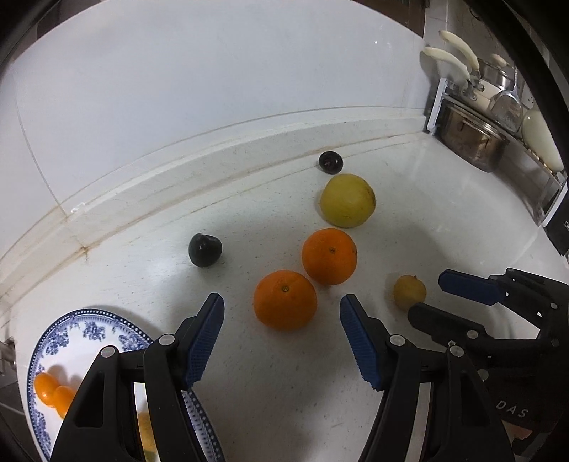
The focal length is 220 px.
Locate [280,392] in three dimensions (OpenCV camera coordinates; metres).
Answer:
(-0.001, 0.094, 0.112)

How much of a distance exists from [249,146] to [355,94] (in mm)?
198

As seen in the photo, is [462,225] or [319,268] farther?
[462,225]

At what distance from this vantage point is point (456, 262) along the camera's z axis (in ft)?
0.575

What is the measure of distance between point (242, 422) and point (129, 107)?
0.867ft

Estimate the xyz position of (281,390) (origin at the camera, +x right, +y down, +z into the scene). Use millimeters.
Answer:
(0, 93, 114)

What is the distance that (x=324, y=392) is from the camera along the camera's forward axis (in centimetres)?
11.2

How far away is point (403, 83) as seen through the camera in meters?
0.299

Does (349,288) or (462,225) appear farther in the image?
(462,225)

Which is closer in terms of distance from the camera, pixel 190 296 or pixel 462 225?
pixel 190 296

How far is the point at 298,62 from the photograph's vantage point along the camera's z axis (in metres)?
0.194

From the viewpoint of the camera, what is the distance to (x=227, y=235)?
0.194m

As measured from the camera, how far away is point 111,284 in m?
0.155

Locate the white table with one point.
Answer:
(445, 220)

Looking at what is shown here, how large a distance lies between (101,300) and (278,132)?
0.266m

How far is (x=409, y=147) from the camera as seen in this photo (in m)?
0.345

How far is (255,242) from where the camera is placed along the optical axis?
0.189 metres

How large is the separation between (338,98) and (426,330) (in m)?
0.308
